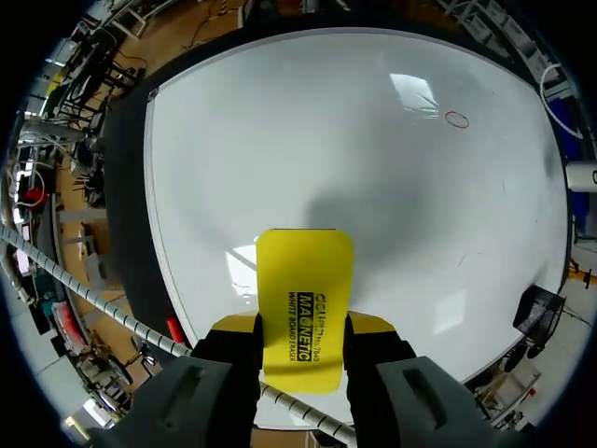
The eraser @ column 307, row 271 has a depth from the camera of 9.1 cm.
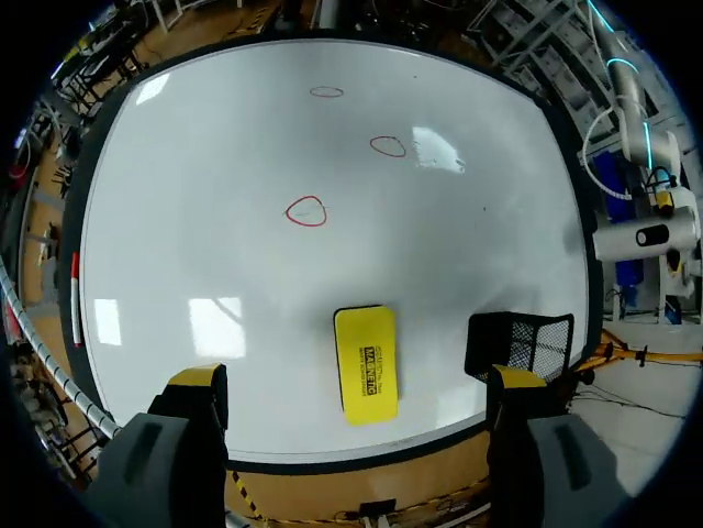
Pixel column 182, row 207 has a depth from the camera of 18.7 cm.
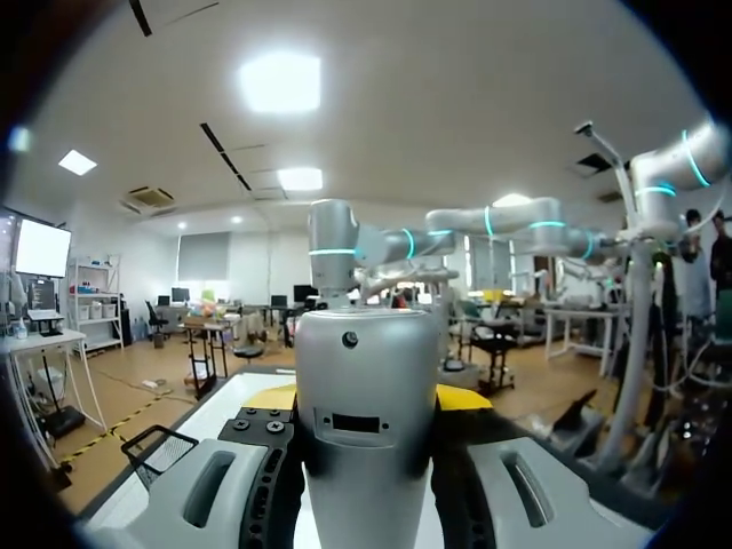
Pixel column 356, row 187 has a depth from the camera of 355.0 cm.
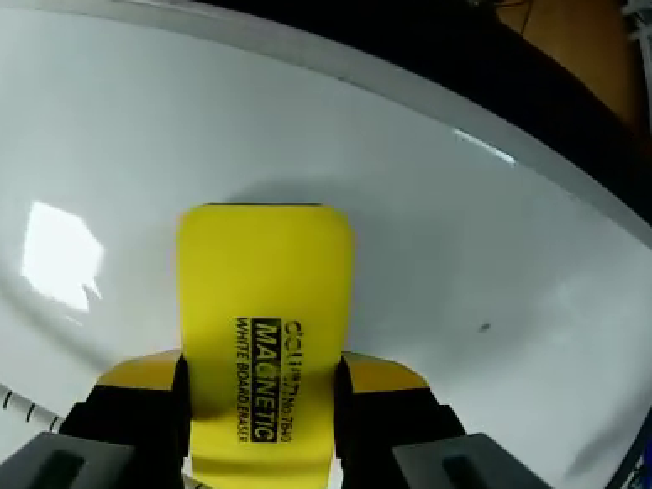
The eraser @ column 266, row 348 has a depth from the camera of 9.2 cm.
